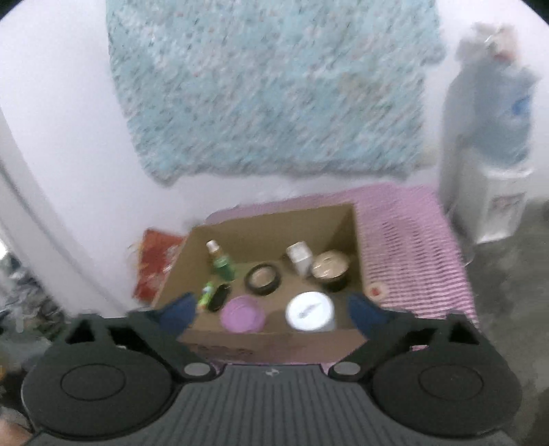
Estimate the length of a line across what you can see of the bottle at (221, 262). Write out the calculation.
True size ≈ 7.4 cm
Edges: (214, 240), (228, 280)
Size in pixels = √((228 − 214)² + (280 − 240)²) = 42 px
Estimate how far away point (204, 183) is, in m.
1.154
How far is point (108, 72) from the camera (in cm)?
74.8
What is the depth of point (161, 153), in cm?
101.9
